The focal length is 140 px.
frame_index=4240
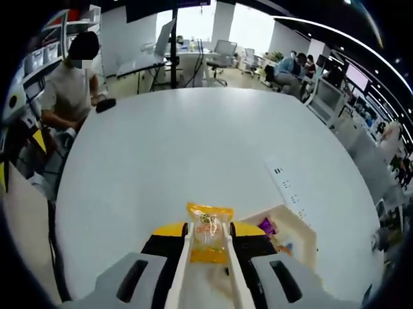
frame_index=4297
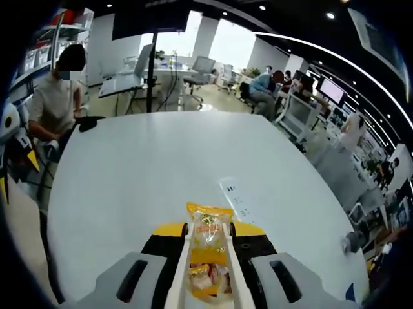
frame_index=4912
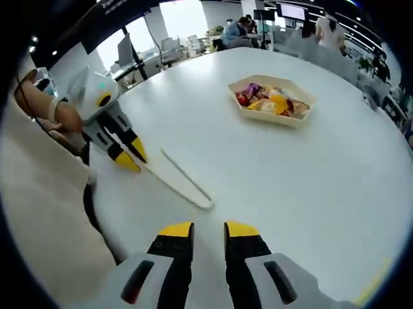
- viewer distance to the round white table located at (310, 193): 15 cm
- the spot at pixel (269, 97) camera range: 26 cm
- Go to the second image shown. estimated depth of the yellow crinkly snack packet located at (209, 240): 11 cm
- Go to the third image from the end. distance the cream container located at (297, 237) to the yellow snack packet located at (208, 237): 22 cm
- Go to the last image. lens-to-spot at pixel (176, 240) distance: 8 cm
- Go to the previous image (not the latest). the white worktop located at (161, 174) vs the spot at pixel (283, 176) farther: the spot at pixel (283, 176)
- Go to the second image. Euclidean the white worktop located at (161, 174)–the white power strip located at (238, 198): 23 cm
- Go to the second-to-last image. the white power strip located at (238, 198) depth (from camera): 38 cm
